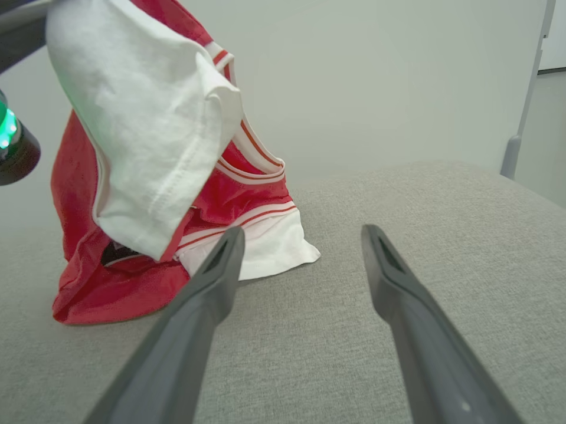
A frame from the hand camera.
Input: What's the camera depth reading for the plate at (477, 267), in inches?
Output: not found
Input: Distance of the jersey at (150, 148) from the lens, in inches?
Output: 5.9
